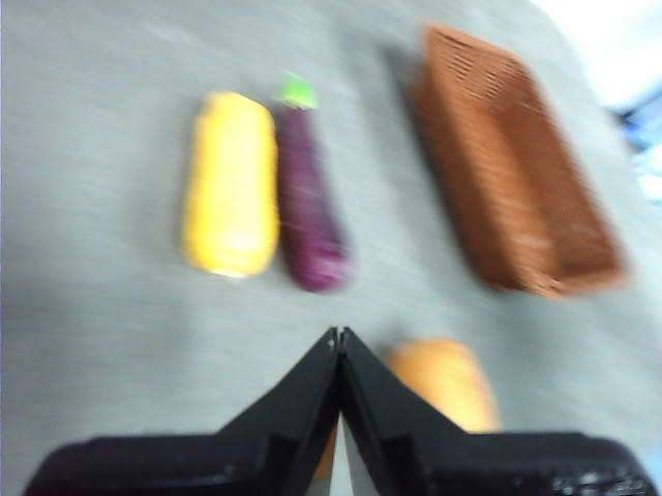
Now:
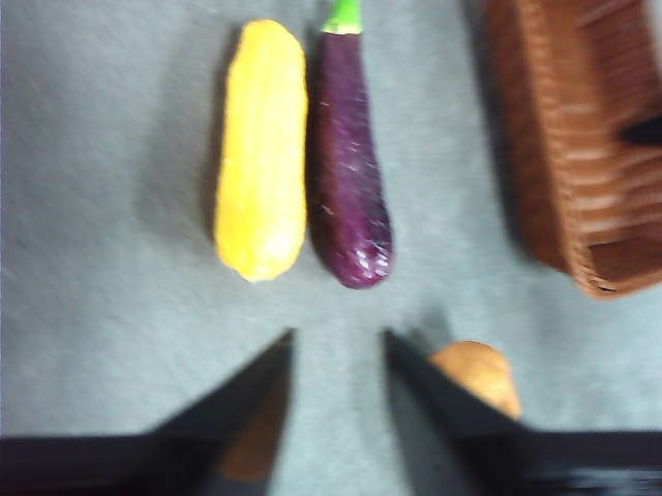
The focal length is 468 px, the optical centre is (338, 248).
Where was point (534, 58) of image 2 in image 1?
[450, 119]
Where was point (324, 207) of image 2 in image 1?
[291, 225]
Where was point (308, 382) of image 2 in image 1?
hidden
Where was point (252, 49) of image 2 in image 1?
[225, 110]
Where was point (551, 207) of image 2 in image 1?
[487, 230]
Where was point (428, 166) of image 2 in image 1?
[380, 210]
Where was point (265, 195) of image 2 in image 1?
[240, 205]
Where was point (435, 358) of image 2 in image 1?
[404, 354]
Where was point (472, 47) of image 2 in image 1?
[405, 126]
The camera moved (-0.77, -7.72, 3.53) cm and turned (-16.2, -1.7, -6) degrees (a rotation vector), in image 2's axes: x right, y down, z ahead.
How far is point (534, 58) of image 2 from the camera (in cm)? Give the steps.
Match in image 1: (450, 119)
Lens distortion: small
Without the rotation = (450, 119) rotated by (16.2, 1.7, 6) degrees = (503, -26)
Parallax in y = -26 − 58 = -84 px
Pixels from centre = -26 − 248 = -274 px
Depth = (focal length × move down − pixels from centre × move ahead) ÷ parallax = (468 × (-7.72) − (-274) × 3.53) ÷ (-84) = (-3612.96 − (-967.22)) ÷ (-84) = -2645.74 ÷ (-84) = 31.5 cm
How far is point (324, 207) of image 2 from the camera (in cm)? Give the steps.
Match in image 1: (291, 225)
Lens distortion: small
Without the rotation = (291, 225) rotated by (16.2, 1.7, 6) degrees = (313, 83)
Parallax in y = 83 − 207 = -124 px
Pixels from centre = 83 − 248 = -165 px
Depth = (focal length × move down − pixels from centre × move ahead) ÷ parallax = (468 × (-7.72) − (-165) × 3.53) ÷ (-124) = (-3612.96 − (-582.45)) ÷ (-124) = -3030.51 ÷ (-124) = 24.4 cm
